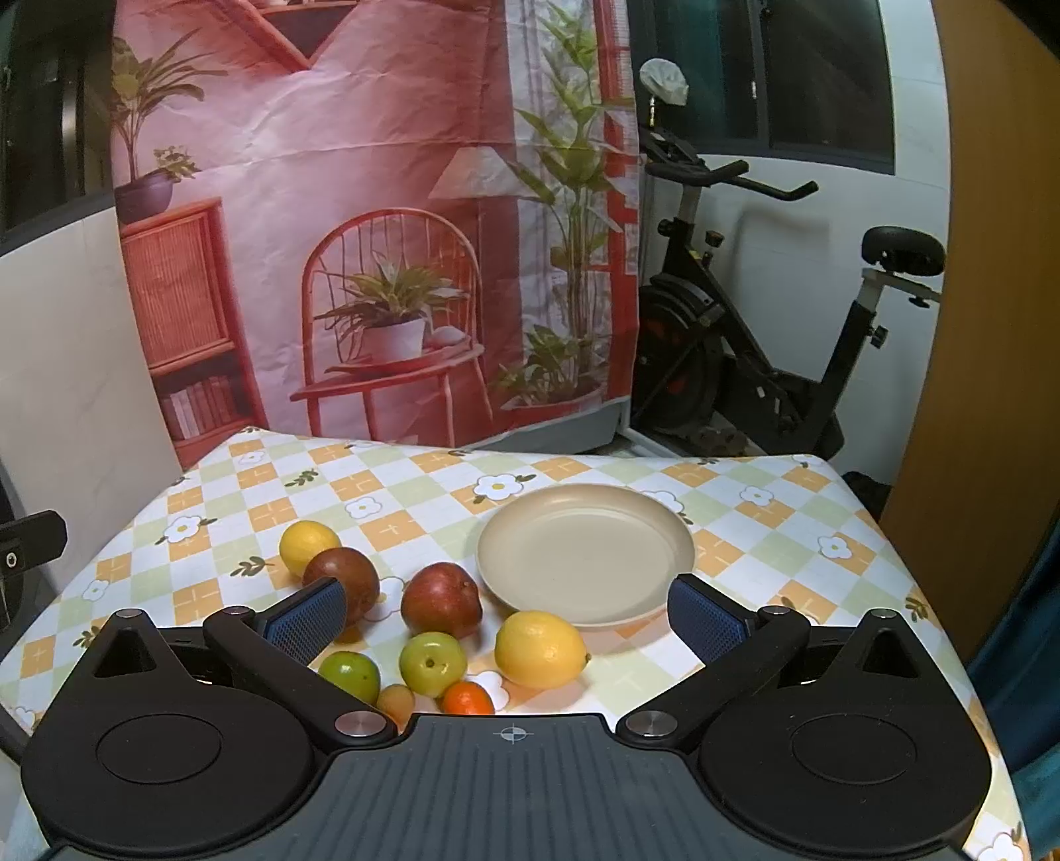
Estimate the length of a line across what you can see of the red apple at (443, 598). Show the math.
True size ≈ 5.9 cm
Edges: (402, 594), (480, 603)
Size in the image = sqrt((480 - 402)^2 + (603 - 594)^2) = 79 px
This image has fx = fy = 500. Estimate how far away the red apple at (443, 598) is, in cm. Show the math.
Distance = focal length * true size / size in the image = 500 * 5.9 / 79 = 37.3 cm
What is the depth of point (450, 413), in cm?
119.7
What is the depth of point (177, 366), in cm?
79.6
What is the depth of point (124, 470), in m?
1.05
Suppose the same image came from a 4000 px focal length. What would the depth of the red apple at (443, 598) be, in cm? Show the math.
Distance = focal length * true size / size in the image = 4000 * 5.9 / 79 = 298.7 cm
